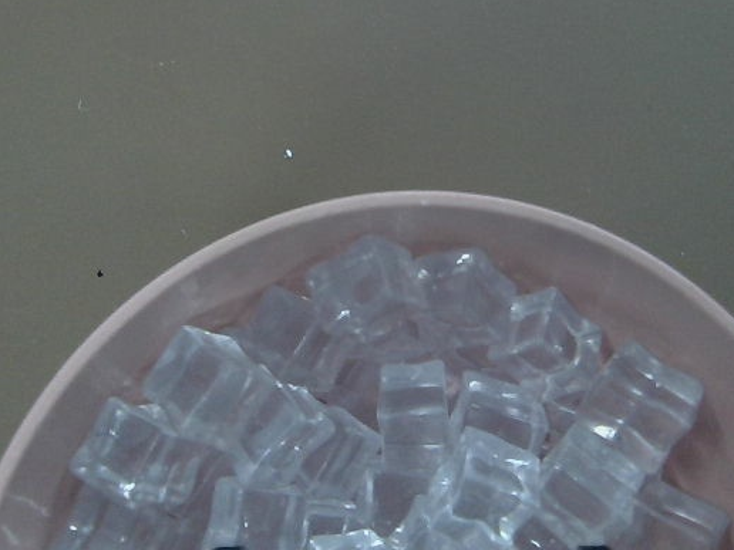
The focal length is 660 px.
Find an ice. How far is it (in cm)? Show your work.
Position in the image: (133, 458)
Edge pixels: (92, 427), (192, 487)
Span in pixels = √((192 - 92)² + (487 - 427)²) = 117 px
Physical span ≈ 3.1 cm
Distance = focal length × physical span / span in pixels = 660 × 3.1 / 117 = 17.5 cm
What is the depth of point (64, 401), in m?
0.15
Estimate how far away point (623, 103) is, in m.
0.26
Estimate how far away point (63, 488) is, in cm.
16.4
